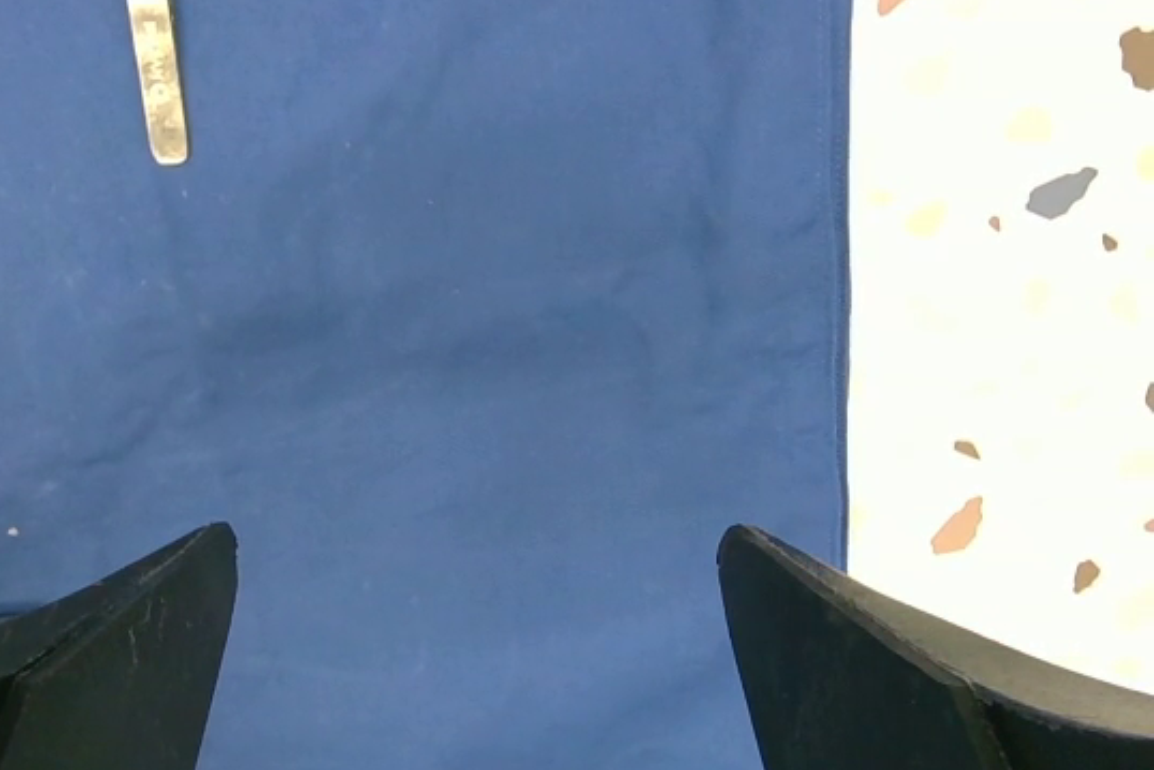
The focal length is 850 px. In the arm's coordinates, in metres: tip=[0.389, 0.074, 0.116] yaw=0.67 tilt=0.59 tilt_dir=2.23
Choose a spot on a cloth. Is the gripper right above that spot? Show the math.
Cloth: pixel (470, 320)
Spot straight below the gripper: (477, 412)
Offset right in the image ≈ -0.002 m
Offset up in the image ≈ 0.027 m
Image right, in the arm's axes = (cos(yaw), sin(yaw)) = (cos(0.67), sin(0.67)) = (0.784, 0.621)
Image up, in the arm's axes = (-sin(yaw), cos(yaw)) = (-0.621, 0.784)
Move = offset right × image right + offset up × image up = -0.002 × (0.784, 0.621) + 0.027 × (-0.621, 0.784) = (-0.018, 0.020) m
Goal = tip + move = (0.389, 0.074) + (-0.018, 0.020) = (0.371, 0.094) m
Distance to move = √((-0.018)² + 0.020²) = 0.027 m
Lined up (within 0.02 m)? 0.027 ≥ 0.02, so no
